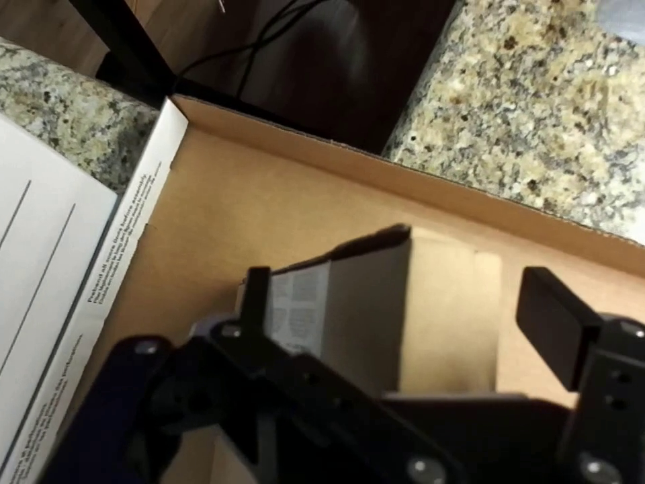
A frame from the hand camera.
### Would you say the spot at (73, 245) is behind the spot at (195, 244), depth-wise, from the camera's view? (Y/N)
N

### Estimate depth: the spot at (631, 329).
4.8 inches

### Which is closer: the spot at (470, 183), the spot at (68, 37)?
the spot at (470, 183)

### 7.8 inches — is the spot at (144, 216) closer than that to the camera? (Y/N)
N

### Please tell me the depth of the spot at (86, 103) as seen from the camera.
14.5 inches

